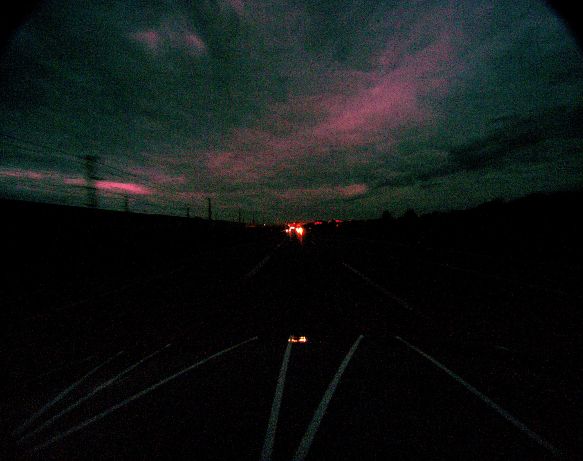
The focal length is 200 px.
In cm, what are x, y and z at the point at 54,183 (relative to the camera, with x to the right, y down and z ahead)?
(-3002, -625, 2580)

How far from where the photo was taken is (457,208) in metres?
55.2

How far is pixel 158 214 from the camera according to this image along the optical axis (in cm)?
3215

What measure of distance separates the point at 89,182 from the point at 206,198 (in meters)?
44.5

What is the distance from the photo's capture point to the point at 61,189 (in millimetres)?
30328

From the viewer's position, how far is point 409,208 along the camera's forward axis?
65845 mm

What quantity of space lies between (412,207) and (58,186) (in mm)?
80815

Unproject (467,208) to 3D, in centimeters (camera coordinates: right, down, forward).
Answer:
(4182, -570, 4897)

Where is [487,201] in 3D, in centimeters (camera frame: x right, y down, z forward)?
(4483, -715, 4702)

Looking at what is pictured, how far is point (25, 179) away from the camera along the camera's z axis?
2314cm

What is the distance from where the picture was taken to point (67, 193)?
31982 millimetres

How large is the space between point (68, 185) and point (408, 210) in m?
77.1

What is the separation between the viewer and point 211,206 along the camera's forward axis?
75056 millimetres

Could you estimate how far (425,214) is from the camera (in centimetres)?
6539

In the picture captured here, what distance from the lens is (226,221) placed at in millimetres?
63877

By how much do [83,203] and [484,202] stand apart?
72.4 m
